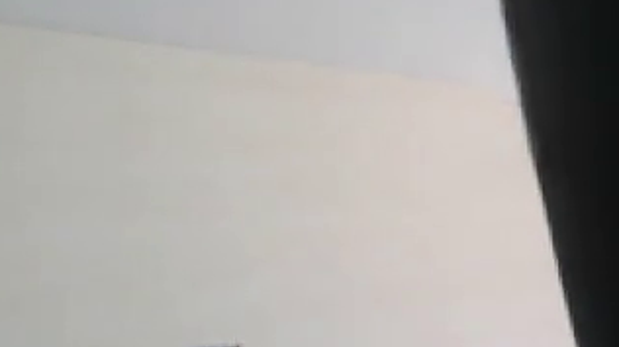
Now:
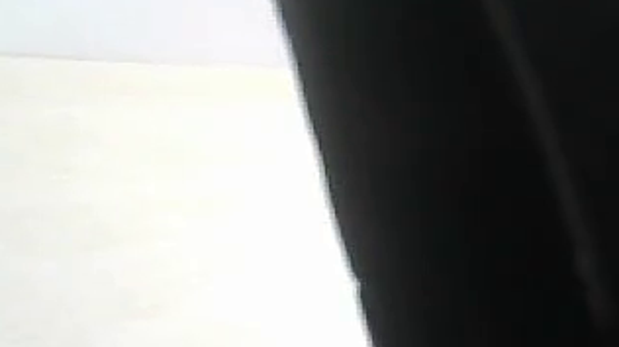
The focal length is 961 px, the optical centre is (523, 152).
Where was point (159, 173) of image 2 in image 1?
[234, 158]
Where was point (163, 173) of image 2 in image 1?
[237, 159]
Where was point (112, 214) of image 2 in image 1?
[192, 192]
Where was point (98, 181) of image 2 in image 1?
[180, 161]
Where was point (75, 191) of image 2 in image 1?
[160, 168]
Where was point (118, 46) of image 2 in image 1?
[198, 38]
